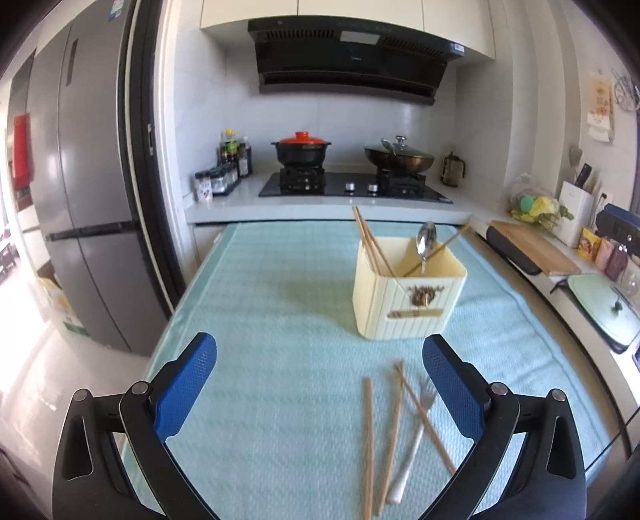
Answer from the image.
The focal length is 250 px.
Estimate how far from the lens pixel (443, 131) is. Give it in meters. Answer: roughly 1.113 meters
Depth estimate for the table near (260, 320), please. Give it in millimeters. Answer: roughly 414 millimeters
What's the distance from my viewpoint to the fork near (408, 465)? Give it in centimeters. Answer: roughly 20.2 centimeters
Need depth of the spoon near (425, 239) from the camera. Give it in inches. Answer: roughly 15.9 inches
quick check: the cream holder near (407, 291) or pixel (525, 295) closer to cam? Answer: the cream holder near (407, 291)
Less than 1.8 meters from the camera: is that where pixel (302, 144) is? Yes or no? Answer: yes
